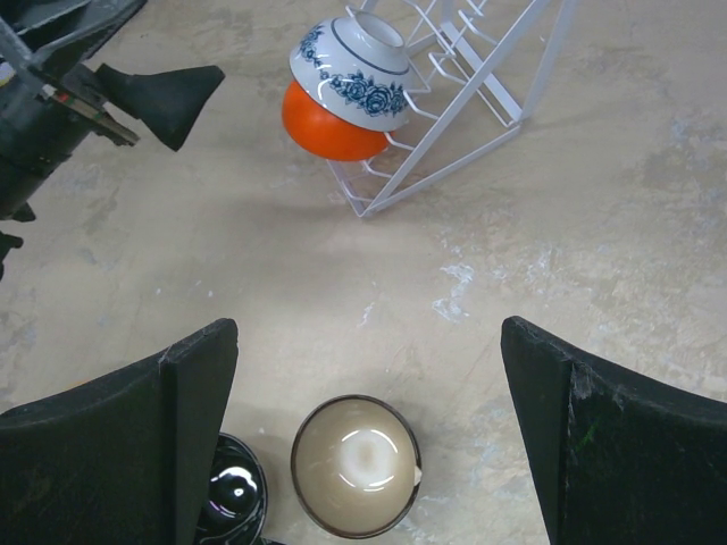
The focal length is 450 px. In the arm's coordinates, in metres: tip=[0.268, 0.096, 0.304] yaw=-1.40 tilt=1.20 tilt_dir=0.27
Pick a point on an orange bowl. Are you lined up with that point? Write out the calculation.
Orange bowl: pixel (322, 133)
Where the gripper would land if lowered vertically: (449, 381)
Gap right in the image ~ -0.087 m
Gap up in the image ~ 0.206 m
Image right, in the arm's axes = (cos(yaw), sin(yaw)) = (cos(-1.40), sin(-1.40)) = (0.170, -0.985)
Image up, in the arm's axes = (-sin(yaw), cos(yaw)) = (0.985, 0.170)
Move = gap right * image right + gap up * image up = -0.087 * (0.170, -0.985) + 0.206 * (0.985, 0.170) = (0.188, 0.121) m
New position = tip + move = (0.268, 0.096) + (0.188, 0.121) = (0.456, 0.217) m
Distance to move = sqrt(0.188**2 + 0.121**2) = 0.224 m
Lined up (within 0.02 m)? 0.224 >= 0.02, so no
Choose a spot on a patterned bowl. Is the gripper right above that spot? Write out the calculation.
Patterned bowl: pixel (349, 63)
Where the gripper would land if lowered vertically: (449, 381)
Gap right in the image ~ -0.050 m
Gap up in the image ~ 0.238 m
Image right, in the arm's axes = (cos(yaw), sin(yaw)) = (cos(-1.40), sin(-1.40)) = (0.170, -0.985)
Image up, in the arm's axes = (-sin(yaw), cos(yaw)) = (0.985, 0.170)
Move = gap right * image right + gap up * image up = -0.050 * (0.170, -0.985) + 0.238 * (0.985, 0.170) = (0.226, 0.090) m
New position = tip + move = (0.268, 0.096) + (0.226, 0.090) = (0.494, 0.186) m
Distance to move = sqrt(0.226**2 + 0.090**2) = 0.243 m
Lined up (within 0.02 m)? 0.243 >= 0.02, so no
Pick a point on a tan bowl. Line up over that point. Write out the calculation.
Tan bowl: pixel (357, 459)
Where the gripper would land if lowered vertically: (449, 381)
Gap right in the image ~ -0.088 m
Gap up in the image ~ -0.070 m
Image right, in the arm's axes = (cos(yaw), sin(yaw)) = (cos(-1.40), sin(-1.40)) = (0.170, -0.985)
Image up, in the arm's axes = (-sin(yaw), cos(yaw)) = (0.985, 0.170)
Move = gap right * image right + gap up * image up = -0.088 * (0.170, -0.985) + (-0.070) * (0.985, 0.170) = (-0.084, 0.075) m
New position = tip + move = (0.268, 0.096) + (-0.084, 0.075) = (0.184, 0.171) m
Distance to move = sqrt((-0.084)**2 + 0.075**2) = 0.113 m
Lined up before moving (within 0.02 m)? 0.113 >= 0.02, so no
